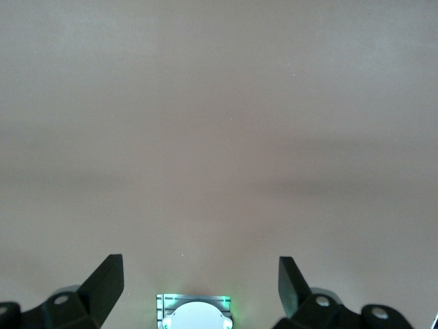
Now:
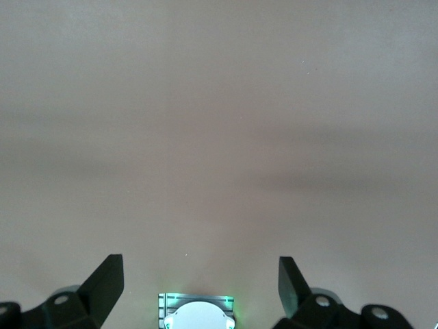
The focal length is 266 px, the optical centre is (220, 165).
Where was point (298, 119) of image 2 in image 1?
[286, 119]
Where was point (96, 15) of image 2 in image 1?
[91, 25]
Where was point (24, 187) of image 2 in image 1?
[24, 191]
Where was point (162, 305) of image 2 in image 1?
[160, 306]
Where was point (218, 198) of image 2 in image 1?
[212, 198]
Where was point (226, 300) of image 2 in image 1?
[224, 300]
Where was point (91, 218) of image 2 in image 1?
[89, 220]
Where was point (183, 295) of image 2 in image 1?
[181, 295]
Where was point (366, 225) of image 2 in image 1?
[358, 222]
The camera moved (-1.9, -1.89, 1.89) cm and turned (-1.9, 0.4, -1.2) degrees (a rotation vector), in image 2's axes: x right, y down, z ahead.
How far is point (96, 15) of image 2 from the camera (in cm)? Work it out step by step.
In image 1: (91, 25)
Lens distortion: small
With the camera's turn undone = (91, 25) rotated by (1.9, -0.4, 1.2) degrees = (89, 10)
Shift in x = 89 - 96 = -7 px, too small to triangulate
Estimated depth ≈ 45.1 cm
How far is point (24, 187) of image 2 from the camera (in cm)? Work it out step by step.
In image 1: (24, 191)
Lens distortion: small
With the camera's turn undone = (24, 191) rotated by (1.9, -0.4, 1.2) degrees = (21, 178)
Shift in y = 178 - 187 = -9 px, too small to triangulate
Estimated depth ≈ 56.7 cm
